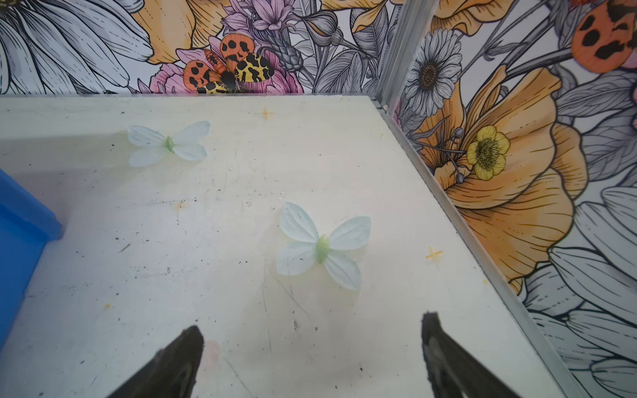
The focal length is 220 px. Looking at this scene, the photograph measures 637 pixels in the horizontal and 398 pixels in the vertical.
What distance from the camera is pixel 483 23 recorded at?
0.29 meters

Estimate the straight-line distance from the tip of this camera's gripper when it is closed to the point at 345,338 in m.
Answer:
0.11

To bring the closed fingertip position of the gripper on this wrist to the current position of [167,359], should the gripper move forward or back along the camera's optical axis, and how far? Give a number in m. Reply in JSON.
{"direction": "back", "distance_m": 0.021}

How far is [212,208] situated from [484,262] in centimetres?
31.0

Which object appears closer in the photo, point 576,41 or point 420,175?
point 576,41

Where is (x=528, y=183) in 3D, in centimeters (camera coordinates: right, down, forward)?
(25.0, -2.8, 25.7)

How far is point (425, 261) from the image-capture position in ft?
0.79

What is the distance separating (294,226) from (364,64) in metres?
0.36

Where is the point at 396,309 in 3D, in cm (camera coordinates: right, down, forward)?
(7.9, 8.7, 20.8)

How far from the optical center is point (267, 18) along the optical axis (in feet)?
1.13

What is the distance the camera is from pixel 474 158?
0.32m

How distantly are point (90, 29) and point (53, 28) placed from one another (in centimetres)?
4.1

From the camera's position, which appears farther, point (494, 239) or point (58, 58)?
point (58, 58)

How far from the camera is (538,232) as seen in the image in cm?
25.2

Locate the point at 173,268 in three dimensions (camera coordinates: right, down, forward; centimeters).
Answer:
(-12.8, 5.1, 20.5)

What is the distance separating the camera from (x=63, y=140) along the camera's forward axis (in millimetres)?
281

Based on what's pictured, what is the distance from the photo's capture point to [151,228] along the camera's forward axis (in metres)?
0.23

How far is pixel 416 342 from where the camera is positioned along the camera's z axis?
0.19 metres

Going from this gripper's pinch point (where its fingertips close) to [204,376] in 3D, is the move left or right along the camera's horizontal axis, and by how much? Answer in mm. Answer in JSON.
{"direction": "left", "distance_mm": 78}

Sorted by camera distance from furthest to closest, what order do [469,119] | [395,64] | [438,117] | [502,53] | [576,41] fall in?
1. [395,64]
2. [438,117]
3. [469,119]
4. [502,53]
5. [576,41]

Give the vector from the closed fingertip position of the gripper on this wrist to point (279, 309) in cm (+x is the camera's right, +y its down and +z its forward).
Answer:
(-2.8, 3.2, 10.1)

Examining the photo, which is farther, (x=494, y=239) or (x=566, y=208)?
(x=494, y=239)

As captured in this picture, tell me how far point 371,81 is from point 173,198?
424mm

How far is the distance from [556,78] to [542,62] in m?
0.02

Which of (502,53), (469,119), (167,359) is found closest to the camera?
(167,359)

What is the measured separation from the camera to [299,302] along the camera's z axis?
20.1cm

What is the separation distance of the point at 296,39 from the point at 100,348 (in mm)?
442
